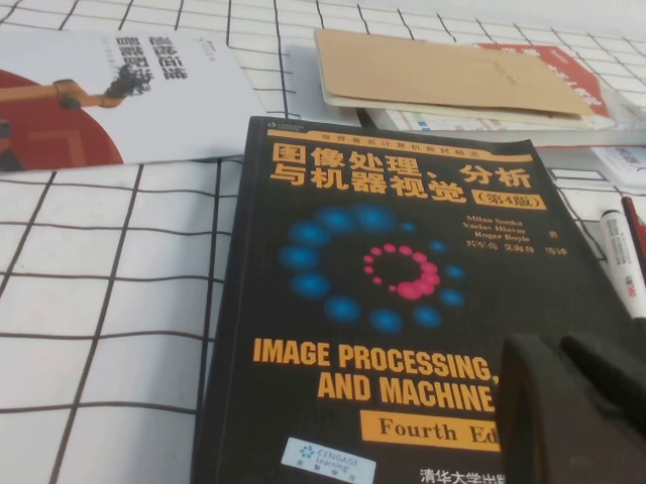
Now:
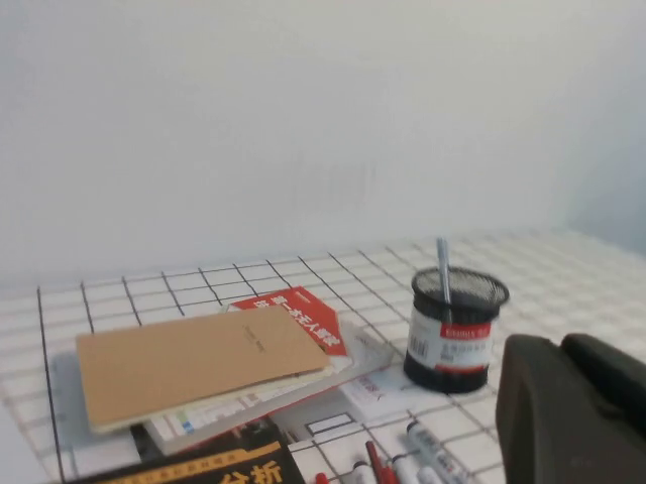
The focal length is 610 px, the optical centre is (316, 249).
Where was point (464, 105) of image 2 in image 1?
out of view
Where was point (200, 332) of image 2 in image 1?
[443, 54]
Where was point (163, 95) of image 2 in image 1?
out of view
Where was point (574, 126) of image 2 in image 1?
out of view
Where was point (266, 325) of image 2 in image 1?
[517, 67]
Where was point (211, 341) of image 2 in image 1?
[454, 64]
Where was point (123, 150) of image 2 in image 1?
out of view
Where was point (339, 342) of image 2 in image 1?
[600, 104]
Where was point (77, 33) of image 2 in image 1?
out of view
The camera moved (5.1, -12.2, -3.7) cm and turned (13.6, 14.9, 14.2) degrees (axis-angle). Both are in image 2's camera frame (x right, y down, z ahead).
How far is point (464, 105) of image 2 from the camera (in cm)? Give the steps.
Same point in image 1: out of view, so can't triangulate
Estimated depth: about 85.2 cm
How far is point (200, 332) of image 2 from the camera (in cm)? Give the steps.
Same point in image 1: (443, 54)
Lens distortion: small
With the camera's turn undone = (443, 54) rotated by (-13.6, -14.9, -14.2) degrees = (250, 201)
Parallax in y = 201 - 332 = -131 px
Pixels from centre = 201 - 249 = -48 px
Depth = (focal length * move down - pixels from centre * move ahead) / parallax = (610 * (-12.2) - (-48) * (-3.7)) / (-131) = (-7442 - 177.6) / (-131) = -7619.6 / (-131) = 58.2 cm
